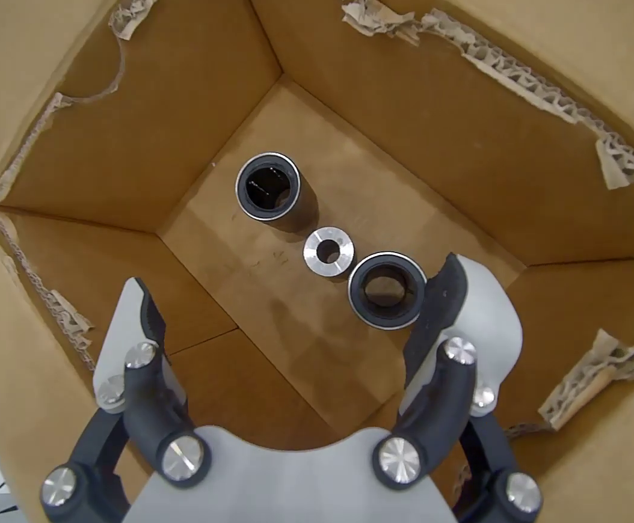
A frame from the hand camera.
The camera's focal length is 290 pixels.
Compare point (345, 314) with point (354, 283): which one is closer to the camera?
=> Point (354, 283)
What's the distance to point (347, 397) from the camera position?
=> 25.6 cm
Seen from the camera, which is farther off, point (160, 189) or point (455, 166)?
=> Point (160, 189)
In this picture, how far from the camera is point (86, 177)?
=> 19.3 cm
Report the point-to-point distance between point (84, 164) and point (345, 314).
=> 23.2 cm
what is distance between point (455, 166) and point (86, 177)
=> 25.9 cm
